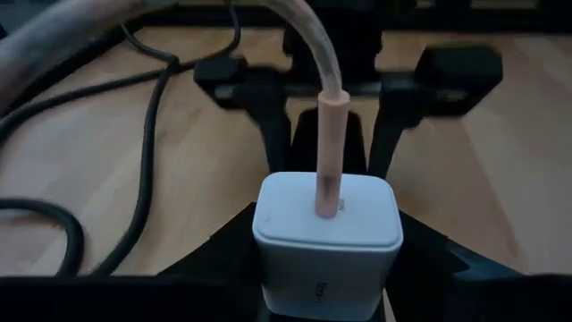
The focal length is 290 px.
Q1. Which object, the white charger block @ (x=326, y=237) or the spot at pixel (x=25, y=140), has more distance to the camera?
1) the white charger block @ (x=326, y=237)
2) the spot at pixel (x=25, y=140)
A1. 2)

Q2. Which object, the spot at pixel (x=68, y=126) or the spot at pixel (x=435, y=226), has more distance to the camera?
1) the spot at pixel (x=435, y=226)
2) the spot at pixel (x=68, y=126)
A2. 2)

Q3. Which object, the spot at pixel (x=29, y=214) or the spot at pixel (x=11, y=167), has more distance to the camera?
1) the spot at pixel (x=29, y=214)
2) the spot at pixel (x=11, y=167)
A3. 2)

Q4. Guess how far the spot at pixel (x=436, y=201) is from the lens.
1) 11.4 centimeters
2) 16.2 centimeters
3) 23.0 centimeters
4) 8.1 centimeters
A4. 3)

